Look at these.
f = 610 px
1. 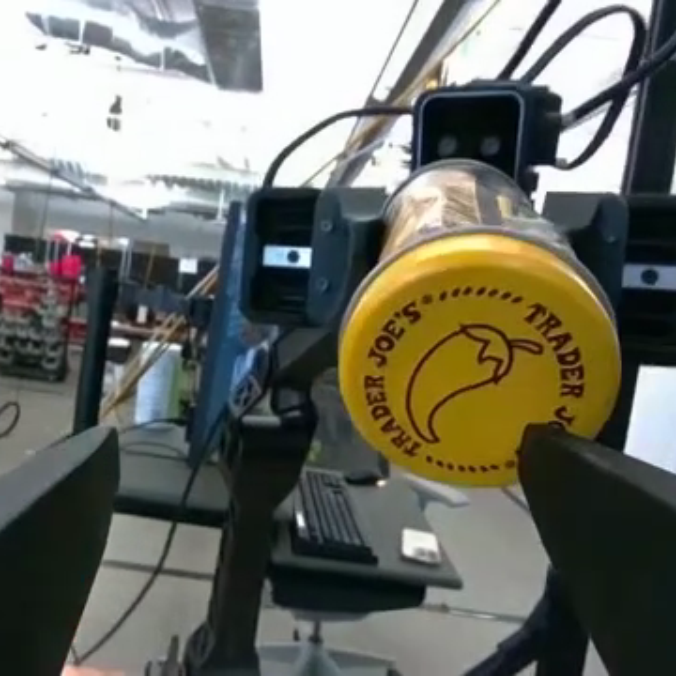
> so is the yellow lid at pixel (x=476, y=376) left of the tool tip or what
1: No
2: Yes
1: No
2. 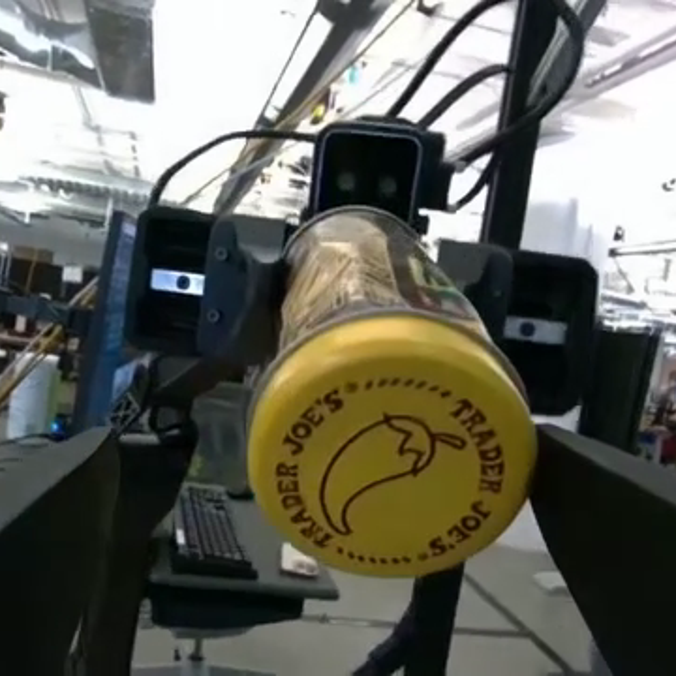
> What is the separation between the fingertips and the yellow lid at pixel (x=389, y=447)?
1.5 cm
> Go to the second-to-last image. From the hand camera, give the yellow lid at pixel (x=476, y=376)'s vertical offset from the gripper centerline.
Up by 1.5 cm
